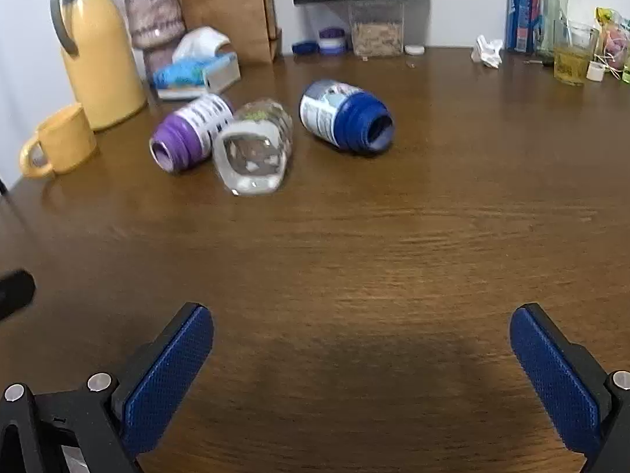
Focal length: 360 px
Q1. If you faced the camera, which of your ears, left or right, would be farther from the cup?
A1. right

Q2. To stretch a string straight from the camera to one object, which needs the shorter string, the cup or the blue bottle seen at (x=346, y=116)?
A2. the blue bottle

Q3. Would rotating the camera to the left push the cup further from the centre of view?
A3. yes

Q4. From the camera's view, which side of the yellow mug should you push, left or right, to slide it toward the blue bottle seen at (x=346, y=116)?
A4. left

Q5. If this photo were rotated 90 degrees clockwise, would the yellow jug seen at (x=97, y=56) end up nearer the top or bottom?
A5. top

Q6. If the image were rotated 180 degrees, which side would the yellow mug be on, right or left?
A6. right

